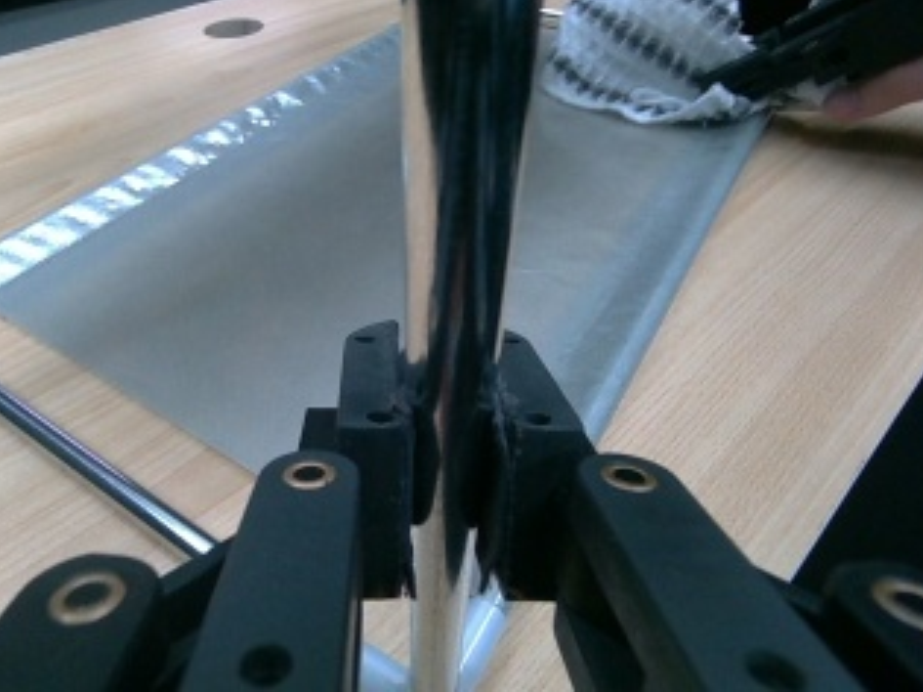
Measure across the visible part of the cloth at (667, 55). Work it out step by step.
Physical size: about 11.0 cm
Edge pixels: (549, 55), (742, 55)
Size in the image = 742 - 549 = 193 px
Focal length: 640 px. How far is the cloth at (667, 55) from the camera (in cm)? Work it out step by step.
Distance = focal length * physical size / size in the image = 640 * 11.0 / 193 = 36.5 cm
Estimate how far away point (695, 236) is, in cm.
29.2
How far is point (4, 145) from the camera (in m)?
0.387
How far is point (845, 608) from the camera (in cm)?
5.6
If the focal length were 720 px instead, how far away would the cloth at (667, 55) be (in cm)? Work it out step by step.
Distance = focal length * physical size / size in the image = 720 * 11.0 / 193 = 41.0 cm
